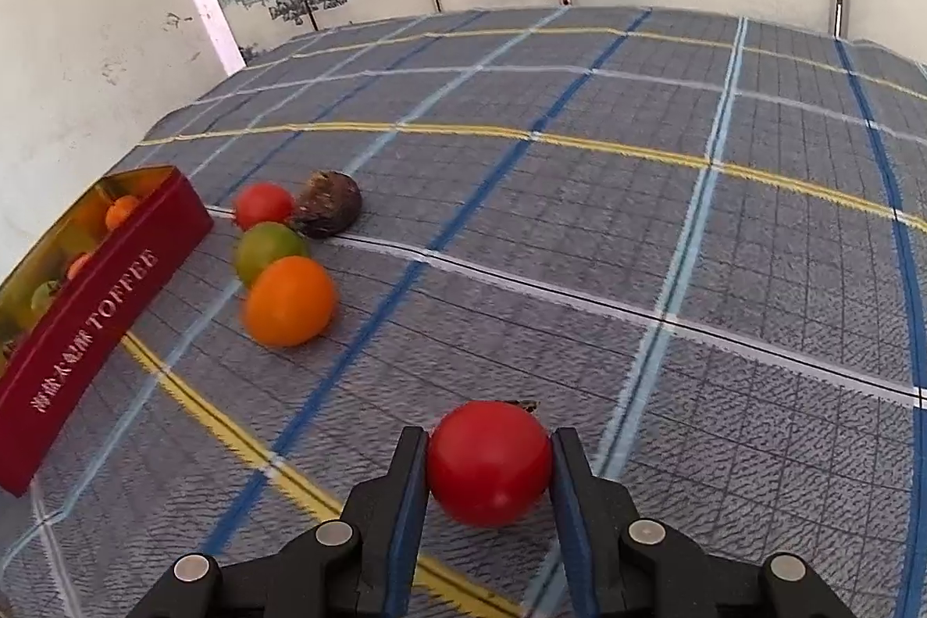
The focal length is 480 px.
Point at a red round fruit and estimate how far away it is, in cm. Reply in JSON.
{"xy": [489, 473], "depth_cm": 9.7}
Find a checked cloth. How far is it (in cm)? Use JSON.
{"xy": [725, 257], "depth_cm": 17.6}
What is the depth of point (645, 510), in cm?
12.2
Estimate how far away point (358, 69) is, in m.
0.447
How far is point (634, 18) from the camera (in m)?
0.410
